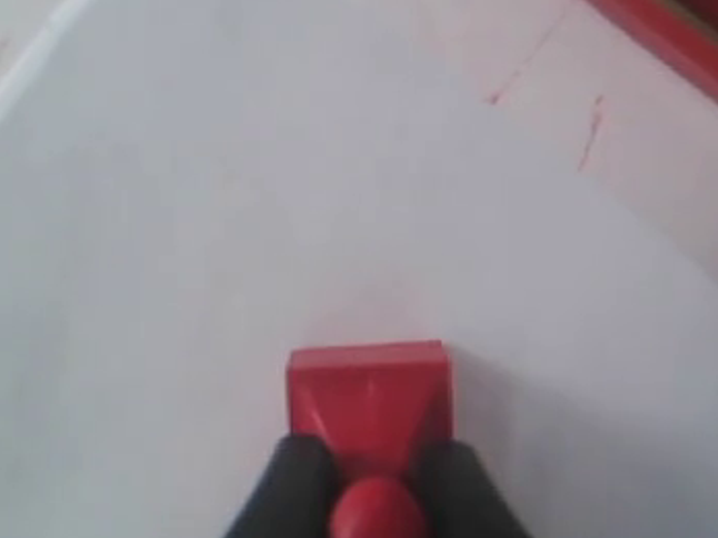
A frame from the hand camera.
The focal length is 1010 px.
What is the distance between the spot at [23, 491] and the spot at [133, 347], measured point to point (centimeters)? Approximately 3.1 cm.
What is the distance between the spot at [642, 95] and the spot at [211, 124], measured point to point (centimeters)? Approximately 7.9 cm.
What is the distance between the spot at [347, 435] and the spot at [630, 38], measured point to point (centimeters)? Approximately 10.6 cm.
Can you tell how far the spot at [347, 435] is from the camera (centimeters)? Approximately 11.7 cm.
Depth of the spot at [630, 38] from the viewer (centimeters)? Approximately 18.6 cm.
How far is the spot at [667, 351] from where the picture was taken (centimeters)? Approximately 17.9 cm.
